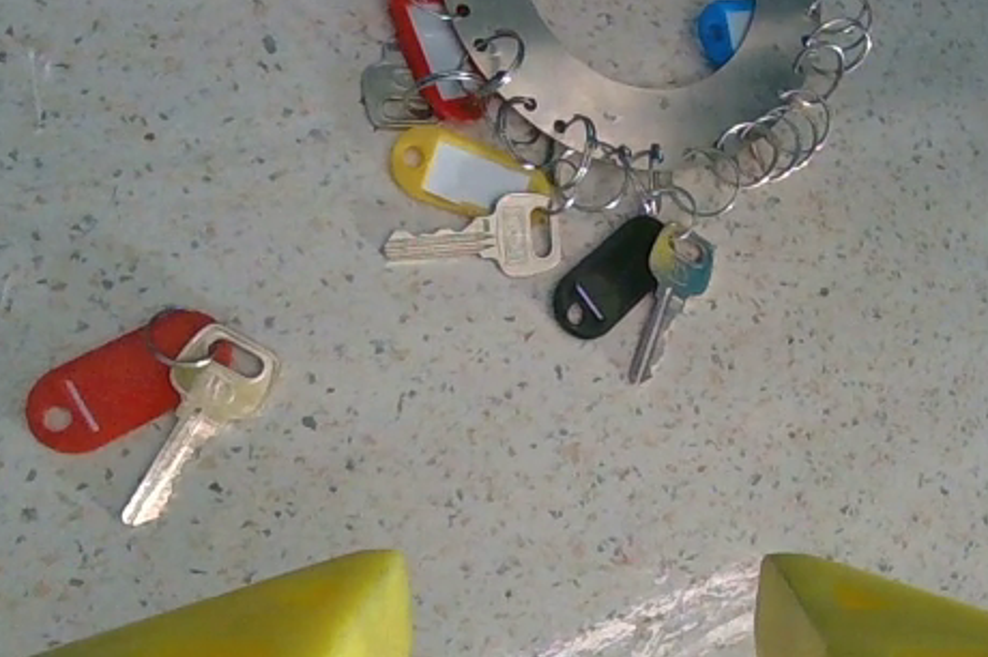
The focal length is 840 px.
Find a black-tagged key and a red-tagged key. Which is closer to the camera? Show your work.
Black-tagged key: pixel (611, 278), depth ≈ 25.9 cm
Red-tagged key: pixel (114, 389), depth ≈ 20.5 cm
Comparison: 20.5 < 25.9
Closer to the camera: red-tagged key
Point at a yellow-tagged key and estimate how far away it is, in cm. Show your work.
Position in the image: (449, 170)
Edges: (455, 212), (481, 144)
Size in pixels = sqrt((481 - 455)^2 + (212 - 144)^2) = 73 px
True size ≈ 2.2 cm
Depth = focal length * true size / size in pixels = 840 * 2.2 / 73 = 25.3 cm
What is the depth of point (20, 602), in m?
0.194
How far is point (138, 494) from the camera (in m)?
0.206
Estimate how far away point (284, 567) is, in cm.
21.7
